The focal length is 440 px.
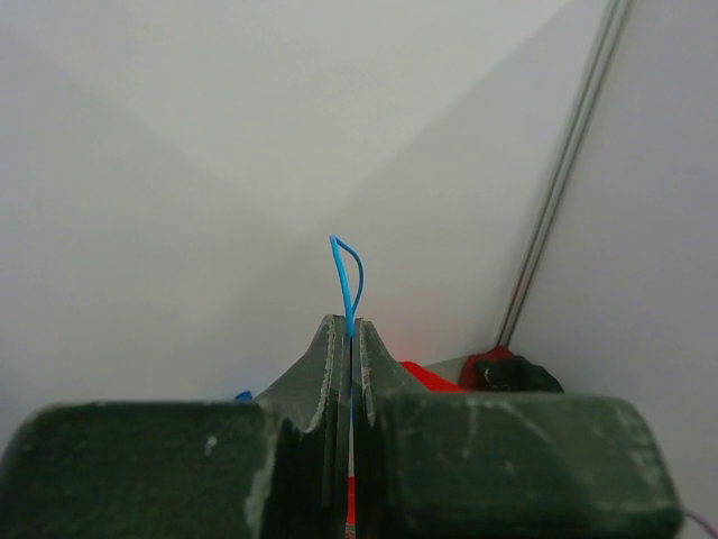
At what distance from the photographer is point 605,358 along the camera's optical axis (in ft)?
2.93

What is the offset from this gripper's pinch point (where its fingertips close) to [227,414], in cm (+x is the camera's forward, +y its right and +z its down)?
(-11.6, -0.7, -0.7)

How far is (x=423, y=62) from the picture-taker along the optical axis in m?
0.71

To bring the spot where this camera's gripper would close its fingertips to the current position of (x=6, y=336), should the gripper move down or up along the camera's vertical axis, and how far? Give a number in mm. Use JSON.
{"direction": "down", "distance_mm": 79}

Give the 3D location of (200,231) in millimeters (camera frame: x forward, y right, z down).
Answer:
(702, -255, -64)

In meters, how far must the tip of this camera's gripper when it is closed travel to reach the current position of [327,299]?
0.73

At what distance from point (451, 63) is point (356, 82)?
174mm

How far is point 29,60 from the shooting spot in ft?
1.70

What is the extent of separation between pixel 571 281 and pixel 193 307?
77.2cm

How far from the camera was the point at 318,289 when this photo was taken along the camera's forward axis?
851mm

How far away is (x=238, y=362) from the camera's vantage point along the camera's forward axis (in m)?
0.86

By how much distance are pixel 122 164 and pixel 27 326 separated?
0.974ft

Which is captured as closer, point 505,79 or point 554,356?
point 505,79

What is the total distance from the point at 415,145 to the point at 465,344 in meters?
0.56

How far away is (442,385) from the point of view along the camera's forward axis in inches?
39.14

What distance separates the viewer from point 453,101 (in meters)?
0.77

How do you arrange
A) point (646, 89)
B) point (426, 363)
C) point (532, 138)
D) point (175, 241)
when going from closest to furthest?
point (175, 241)
point (646, 89)
point (532, 138)
point (426, 363)

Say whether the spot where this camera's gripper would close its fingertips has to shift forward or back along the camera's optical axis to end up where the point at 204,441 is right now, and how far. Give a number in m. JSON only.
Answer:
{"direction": "back", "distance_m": 0.118}

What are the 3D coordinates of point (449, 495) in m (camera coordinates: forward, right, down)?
(0.030, 0.006, 0.015)

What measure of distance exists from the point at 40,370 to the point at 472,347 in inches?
36.28

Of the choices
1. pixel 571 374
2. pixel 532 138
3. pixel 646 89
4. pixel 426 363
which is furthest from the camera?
pixel 426 363

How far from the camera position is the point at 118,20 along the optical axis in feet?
1.75

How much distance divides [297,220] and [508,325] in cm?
65.1

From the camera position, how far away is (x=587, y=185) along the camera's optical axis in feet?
2.92

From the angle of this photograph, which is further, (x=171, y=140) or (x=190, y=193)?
(x=190, y=193)

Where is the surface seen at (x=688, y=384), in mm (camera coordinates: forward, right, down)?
(750, 565, 194)

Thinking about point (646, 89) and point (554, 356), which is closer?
point (646, 89)
